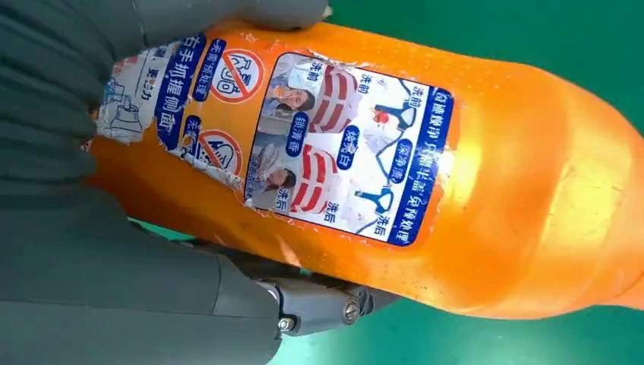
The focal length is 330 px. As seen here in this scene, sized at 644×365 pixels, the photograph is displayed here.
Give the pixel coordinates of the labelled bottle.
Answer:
[424,175]

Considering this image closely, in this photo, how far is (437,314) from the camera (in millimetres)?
167

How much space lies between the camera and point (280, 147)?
93mm

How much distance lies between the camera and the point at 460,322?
165mm
